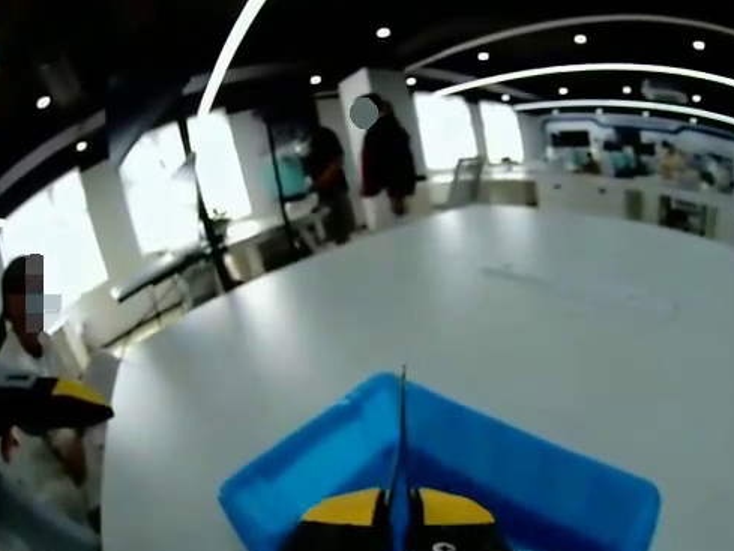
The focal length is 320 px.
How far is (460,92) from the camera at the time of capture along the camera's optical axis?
14.759 feet

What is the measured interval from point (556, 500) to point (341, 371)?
0.224 metres

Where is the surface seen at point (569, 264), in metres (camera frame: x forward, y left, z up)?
(0.431, -0.315, 0.029)

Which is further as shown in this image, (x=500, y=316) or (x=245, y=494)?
(x=500, y=316)

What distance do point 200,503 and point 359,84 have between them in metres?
4.139

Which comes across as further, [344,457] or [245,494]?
[344,457]

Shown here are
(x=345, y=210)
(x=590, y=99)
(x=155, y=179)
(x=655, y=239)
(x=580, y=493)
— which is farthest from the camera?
(x=590, y=99)

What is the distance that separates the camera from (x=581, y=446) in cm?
14.6

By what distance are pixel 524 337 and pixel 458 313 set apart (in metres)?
0.092

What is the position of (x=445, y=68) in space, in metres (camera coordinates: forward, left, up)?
(3.742, -0.987, 3.005)

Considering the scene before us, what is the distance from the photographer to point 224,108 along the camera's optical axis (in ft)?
11.219

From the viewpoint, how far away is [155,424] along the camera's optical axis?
10.48 inches

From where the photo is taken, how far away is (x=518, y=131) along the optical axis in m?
4.977

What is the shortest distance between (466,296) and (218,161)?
13.109 ft

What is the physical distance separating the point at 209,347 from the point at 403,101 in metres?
3.976

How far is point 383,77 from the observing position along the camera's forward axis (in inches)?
133.81

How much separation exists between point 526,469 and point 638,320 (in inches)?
10.37

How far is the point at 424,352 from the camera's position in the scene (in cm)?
29.6

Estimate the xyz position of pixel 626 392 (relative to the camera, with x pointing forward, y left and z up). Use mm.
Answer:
(171, -198, -80)

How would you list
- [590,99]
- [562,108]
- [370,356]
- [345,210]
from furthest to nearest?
[562,108] → [590,99] → [345,210] → [370,356]

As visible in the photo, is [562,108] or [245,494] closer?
[245,494]

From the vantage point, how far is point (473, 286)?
420 mm

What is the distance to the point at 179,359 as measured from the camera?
409mm
